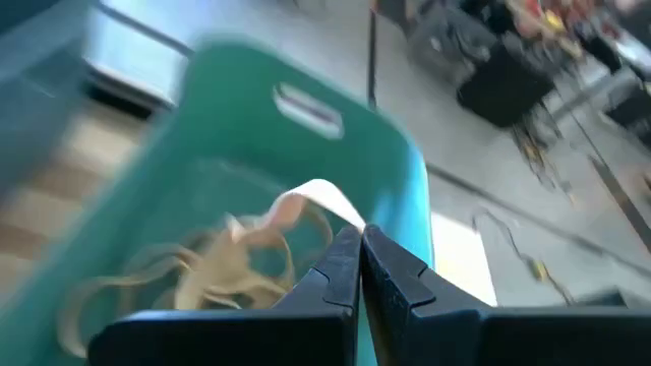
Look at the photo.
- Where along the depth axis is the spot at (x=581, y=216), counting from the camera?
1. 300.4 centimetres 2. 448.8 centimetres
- 1. 300.4 centimetres
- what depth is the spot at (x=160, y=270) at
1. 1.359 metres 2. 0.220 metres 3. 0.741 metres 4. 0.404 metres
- 2. 0.220 metres
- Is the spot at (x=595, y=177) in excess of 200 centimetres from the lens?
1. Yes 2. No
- 1. Yes
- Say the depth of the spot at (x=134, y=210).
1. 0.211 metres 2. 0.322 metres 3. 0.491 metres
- 1. 0.211 metres
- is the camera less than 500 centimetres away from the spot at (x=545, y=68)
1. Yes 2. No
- 1. Yes
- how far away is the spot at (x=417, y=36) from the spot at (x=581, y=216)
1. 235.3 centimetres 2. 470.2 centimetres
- 1. 235.3 centimetres
